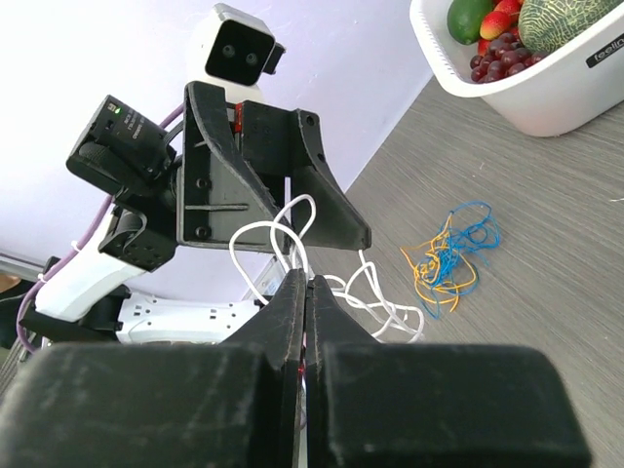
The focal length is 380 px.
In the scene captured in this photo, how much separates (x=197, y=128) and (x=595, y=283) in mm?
404

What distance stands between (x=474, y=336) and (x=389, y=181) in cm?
32.5

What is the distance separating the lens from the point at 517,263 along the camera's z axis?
45.4 centimetres

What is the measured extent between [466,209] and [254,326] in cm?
50.9

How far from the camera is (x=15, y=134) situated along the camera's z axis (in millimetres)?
608

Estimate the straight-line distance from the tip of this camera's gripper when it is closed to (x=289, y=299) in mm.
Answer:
40

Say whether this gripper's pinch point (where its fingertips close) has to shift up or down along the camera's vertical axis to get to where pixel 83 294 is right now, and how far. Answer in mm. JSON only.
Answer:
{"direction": "down", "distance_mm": 54}

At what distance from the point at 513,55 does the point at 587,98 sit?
9.4 centimetres

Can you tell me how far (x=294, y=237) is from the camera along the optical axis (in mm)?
177

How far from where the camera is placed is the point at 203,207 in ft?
0.75

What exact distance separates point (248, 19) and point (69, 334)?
43.5 centimetres

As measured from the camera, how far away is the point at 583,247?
0.40m

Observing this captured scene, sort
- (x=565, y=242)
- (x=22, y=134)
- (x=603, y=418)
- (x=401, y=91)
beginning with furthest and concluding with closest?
(x=401, y=91) > (x=22, y=134) > (x=565, y=242) > (x=603, y=418)

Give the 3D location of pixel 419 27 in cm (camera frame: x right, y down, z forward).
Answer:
(15.1, -29.2, 53.8)

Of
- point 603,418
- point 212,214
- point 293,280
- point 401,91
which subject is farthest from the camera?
point 401,91

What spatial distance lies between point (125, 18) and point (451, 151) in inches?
21.37

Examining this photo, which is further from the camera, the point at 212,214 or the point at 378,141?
the point at 378,141

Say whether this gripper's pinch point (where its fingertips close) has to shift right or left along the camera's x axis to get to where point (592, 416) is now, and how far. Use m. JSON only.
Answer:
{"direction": "right", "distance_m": 0.257}

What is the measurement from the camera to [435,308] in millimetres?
518

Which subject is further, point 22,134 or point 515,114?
point 22,134

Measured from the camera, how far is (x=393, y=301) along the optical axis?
1.899 ft

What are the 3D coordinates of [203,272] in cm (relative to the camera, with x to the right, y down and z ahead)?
(-25.2, 8.9, 87.1)

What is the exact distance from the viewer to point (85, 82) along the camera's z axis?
0.60 m

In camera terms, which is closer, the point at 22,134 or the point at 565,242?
the point at 565,242

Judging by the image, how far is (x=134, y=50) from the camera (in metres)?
0.60

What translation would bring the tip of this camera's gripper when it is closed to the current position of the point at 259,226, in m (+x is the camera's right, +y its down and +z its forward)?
(-0.025, -0.022, 0.048)

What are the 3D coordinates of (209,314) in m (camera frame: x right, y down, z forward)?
(-0.148, 0.114, 0.540)
